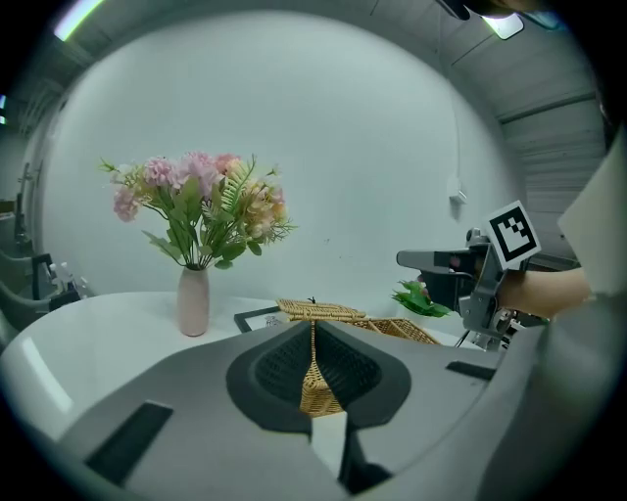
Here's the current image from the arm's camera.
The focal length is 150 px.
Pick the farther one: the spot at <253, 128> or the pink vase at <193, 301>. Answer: The spot at <253, 128>
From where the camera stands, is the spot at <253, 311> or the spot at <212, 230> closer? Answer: The spot at <212, 230>
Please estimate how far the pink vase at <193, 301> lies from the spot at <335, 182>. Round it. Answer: 18 inches
